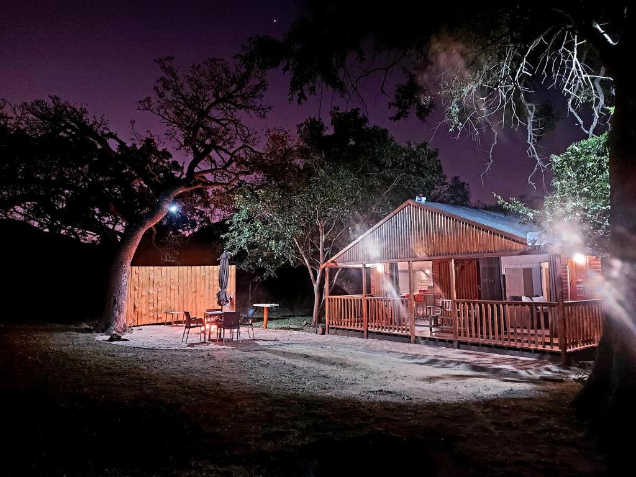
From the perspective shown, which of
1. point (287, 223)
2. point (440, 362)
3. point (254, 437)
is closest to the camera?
point (254, 437)

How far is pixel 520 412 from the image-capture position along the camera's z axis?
563cm

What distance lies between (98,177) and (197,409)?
1329 cm

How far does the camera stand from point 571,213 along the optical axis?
959 centimetres

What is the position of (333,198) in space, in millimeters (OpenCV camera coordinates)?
(592, -1559, 16938)

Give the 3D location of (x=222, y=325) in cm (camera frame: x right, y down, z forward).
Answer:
(-279, 252, 1264)

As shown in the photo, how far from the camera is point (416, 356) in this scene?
413 inches

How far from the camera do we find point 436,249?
40.5ft

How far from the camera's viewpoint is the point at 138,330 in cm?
1588

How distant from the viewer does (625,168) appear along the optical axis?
5.02 meters

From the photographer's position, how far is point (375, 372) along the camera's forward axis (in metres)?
8.48

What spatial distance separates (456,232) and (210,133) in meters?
9.68

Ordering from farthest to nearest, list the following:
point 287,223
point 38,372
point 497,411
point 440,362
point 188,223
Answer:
point 188,223 > point 287,223 > point 440,362 > point 38,372 > point 497,411

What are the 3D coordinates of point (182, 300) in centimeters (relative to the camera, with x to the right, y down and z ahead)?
(-585, 266, 1877)

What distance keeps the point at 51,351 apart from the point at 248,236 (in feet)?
32.5

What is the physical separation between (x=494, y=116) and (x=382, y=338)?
7757 millimetres

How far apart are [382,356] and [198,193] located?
11.3 m

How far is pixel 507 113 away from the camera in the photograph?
9.43m

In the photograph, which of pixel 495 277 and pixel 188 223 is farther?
pixel 188 223

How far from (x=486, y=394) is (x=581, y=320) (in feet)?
16.4

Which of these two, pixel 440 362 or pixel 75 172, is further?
pixel 75 172

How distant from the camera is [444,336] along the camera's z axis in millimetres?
12648

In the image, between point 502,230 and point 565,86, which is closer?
point 565,86
